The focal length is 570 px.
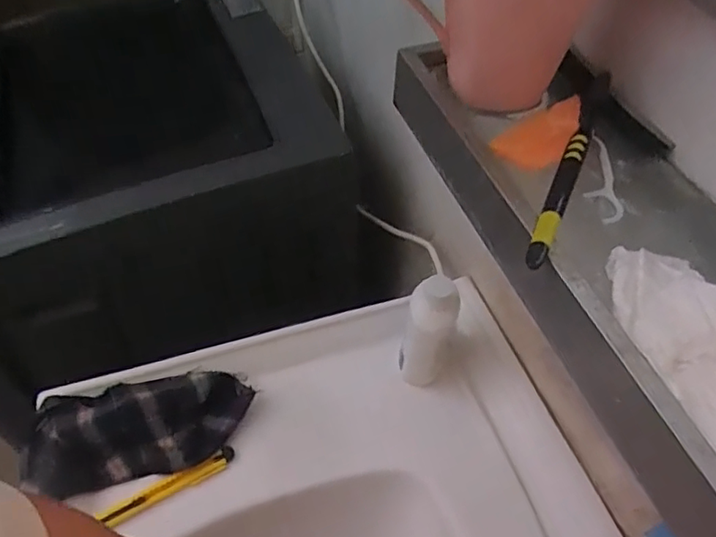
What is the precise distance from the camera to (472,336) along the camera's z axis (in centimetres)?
65.2

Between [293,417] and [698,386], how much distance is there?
0.42m

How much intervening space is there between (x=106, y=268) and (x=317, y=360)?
0.27 meters

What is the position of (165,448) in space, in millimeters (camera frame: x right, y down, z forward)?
(-178, 167, 524)

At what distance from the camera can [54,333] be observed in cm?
65.7

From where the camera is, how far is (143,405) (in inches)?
21.12

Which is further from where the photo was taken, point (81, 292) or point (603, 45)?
point (81, 292)

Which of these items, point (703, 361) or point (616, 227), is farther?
point (616, 227)

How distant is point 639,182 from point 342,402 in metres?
0.38

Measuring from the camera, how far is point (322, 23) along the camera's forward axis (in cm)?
63.2

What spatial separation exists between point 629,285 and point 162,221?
52.3 centimetres

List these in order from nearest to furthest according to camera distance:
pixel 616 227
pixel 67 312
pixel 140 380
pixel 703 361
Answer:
pixel 703 361
pixel 616 227
pixel 140 380
pixel 67 312

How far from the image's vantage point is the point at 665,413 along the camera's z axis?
0.718 feet

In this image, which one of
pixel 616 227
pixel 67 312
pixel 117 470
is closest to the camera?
pixel 616 227

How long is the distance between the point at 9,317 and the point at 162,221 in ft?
0.65

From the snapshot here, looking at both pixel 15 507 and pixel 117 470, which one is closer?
pixel 15 507

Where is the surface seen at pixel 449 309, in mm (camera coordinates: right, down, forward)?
(86, 38, 532)

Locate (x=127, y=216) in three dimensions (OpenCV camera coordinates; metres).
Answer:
(-0.252, -0.056, 0.620)

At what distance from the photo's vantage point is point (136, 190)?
0.61 m

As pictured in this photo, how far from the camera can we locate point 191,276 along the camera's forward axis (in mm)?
751

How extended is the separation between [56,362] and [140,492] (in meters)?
0.24

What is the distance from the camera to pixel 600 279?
0.930 feet

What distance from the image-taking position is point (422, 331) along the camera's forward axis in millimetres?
544
